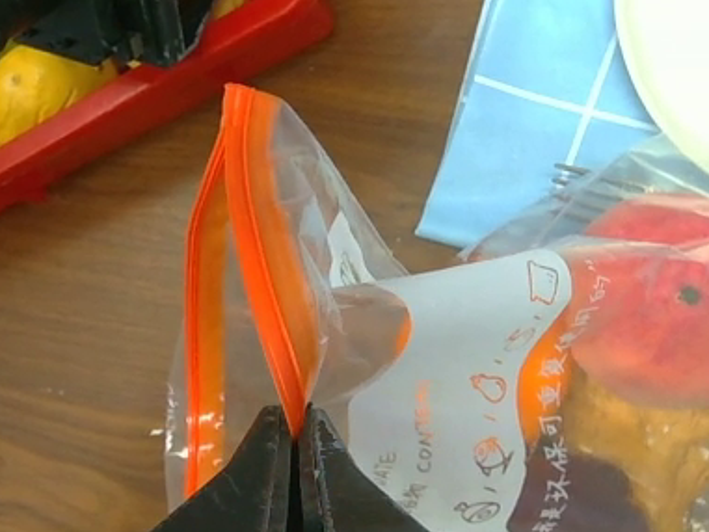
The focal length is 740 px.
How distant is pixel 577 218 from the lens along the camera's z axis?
0.33 metres

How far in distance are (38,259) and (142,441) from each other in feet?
0.44

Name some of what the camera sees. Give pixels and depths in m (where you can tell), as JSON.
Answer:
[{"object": "blue cloth", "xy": [531, 60], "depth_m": 0.356}, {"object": "orange zipper", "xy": [242, 227]}, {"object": "zip-top bag", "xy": [438, 376]}]

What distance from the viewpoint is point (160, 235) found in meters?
0.42

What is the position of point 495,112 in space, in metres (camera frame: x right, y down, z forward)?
(0.066, -0.072, 0.359)

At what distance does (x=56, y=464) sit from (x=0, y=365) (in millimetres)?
76

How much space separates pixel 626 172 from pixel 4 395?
15.39 inches

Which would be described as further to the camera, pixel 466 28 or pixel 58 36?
pixel 466 28

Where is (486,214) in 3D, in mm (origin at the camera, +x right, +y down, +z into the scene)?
(62, -24, 357)

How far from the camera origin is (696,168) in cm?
32.9

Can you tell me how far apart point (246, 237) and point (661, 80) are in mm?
259

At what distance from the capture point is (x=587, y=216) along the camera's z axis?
330 millimetres

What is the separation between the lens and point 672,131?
32.7 centimetres

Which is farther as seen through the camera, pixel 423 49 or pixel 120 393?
pixel 120 393

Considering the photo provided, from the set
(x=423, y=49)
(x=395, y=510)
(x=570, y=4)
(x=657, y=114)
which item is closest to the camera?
(x=395, y=510)

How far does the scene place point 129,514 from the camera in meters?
0.43

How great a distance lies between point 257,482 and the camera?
98 mm

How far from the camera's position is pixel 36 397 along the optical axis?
45.1 cm
